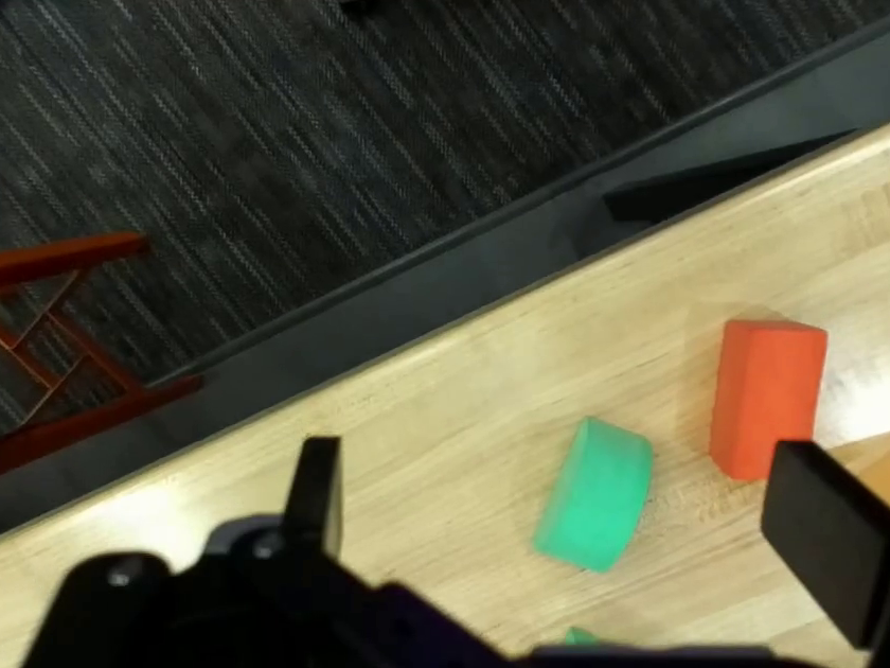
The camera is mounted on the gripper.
If this photo were mirrored by mistake, on which side of the green half-round block at pixel column 589, row 521 would the red block at pixel column 773, row 351 appear, left or right? -> Left.
Is the green half-round block at pixel column 589, row 521 lost if only the left half of the frame is kept? -> Yes.
If one arm comes in from the left edge of the photo and another from the right, which arm is farther from the red block at pixel column 773, row 351, left or right? -> Left.
